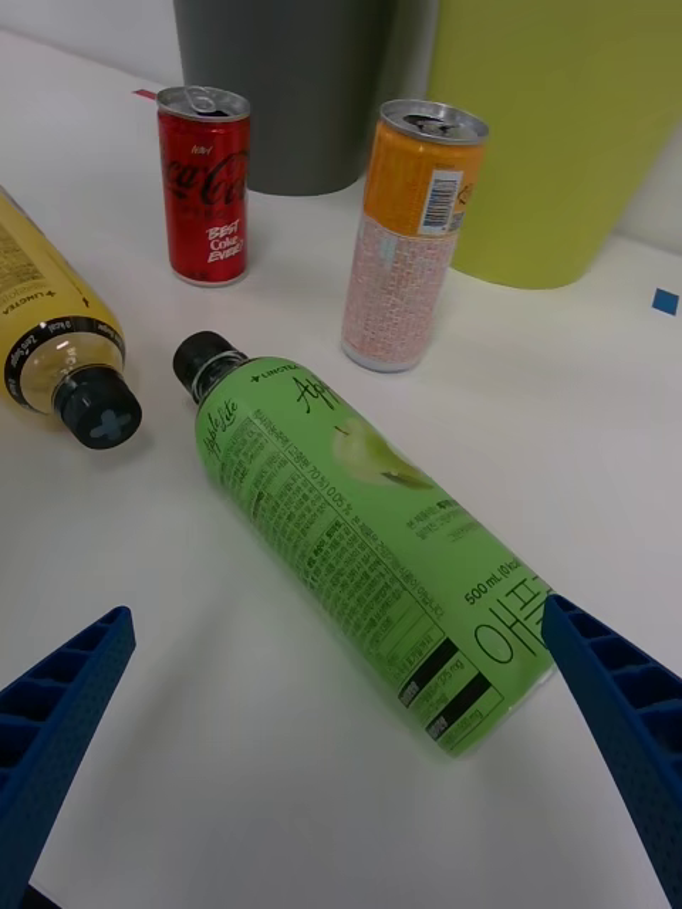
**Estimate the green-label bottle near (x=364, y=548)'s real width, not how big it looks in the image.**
~5.9 centimetres.

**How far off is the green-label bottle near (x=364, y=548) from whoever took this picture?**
~18.4 centimetres.

